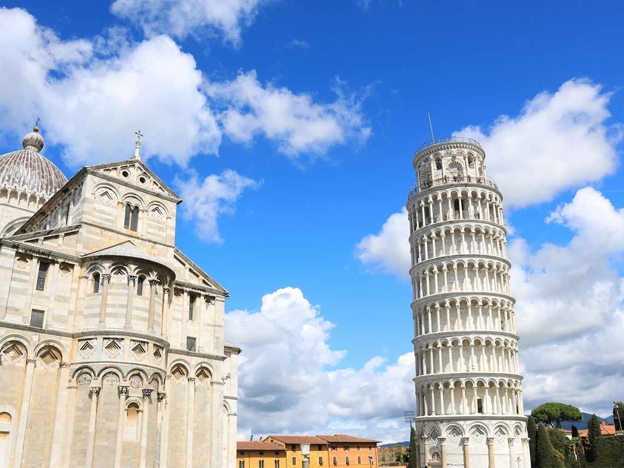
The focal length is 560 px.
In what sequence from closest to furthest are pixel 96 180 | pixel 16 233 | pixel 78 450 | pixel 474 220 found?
1. pixel 78 450
2. pixel 96 180
3. pixel 16 233
4. pixel 474 220

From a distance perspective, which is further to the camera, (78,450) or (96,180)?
(96,180)

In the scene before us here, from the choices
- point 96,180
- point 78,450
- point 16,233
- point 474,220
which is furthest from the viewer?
point 474,220

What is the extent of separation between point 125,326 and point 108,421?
4576 mm

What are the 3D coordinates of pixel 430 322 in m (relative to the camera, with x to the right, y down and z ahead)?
(12.22, 9.14, 57.69)

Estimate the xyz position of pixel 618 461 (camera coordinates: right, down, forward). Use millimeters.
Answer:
(35878, 26603, 65682)

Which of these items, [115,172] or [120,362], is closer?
[120,362]

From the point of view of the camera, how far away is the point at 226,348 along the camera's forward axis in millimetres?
41437

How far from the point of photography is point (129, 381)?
90.3 ft

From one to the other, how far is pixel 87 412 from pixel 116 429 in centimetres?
161

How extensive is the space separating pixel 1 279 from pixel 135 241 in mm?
7874

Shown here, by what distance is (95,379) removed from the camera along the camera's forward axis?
27.0 metres

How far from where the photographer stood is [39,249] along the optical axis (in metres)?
28.5

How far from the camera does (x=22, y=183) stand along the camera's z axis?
50.4m

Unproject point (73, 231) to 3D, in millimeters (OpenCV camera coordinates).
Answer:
(-13060, -134, 30431)

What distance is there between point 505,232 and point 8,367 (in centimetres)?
5144

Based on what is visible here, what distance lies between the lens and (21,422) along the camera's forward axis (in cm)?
2555

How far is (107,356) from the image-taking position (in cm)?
2754

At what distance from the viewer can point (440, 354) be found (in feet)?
183

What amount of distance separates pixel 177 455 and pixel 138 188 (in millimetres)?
15718

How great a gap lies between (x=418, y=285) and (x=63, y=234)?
40896 mm

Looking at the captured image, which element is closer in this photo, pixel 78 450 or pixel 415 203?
pixel 78 450

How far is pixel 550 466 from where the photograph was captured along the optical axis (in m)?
63.9
